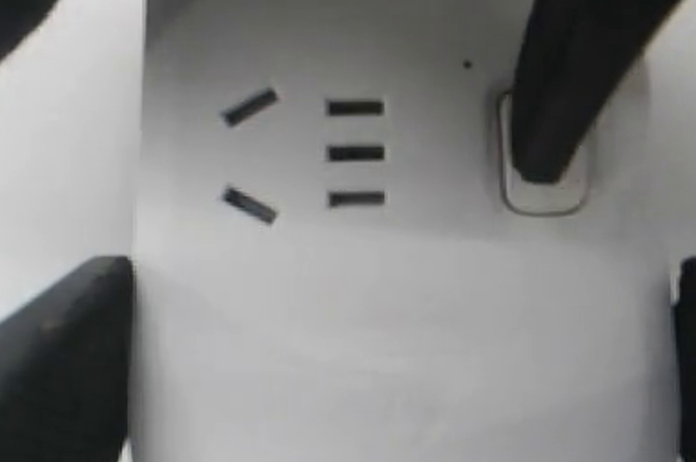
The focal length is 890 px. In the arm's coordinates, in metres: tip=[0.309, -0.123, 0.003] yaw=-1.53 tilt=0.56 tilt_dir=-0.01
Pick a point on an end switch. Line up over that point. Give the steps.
End switch: at (547, 191)
Going straight down, the gripper lands at: (413, 358)
Gap right in the picture ≈ 0.017 m
Gap up in the picture ≈ 0.022 m
Picture right, in the arm's axes = (cos(yaw), sin(yaw)) = (cos(-1.53), sin(-1.53)) = (0.041, -0.999)
Picture up, in the arm's axes = (-sin(yaw), cos(yaw)) = (0.999, 0.041)
Move = gap right · picture right + gap up · picture up = 0.017 · (0.041, -0.999) + 0.022 · (0.999, 0.041) = (0.023, -0.016) m
New position = tip + move = (0.309, -0.123) + (0.023, -0.016) = (0.332, -0.139) m
Length of the move = √(0.023² + (-0.016)²) = 0.028 m
Lined up before moving (within 0.02 m)? 0.028 ≥ 0.02, so no
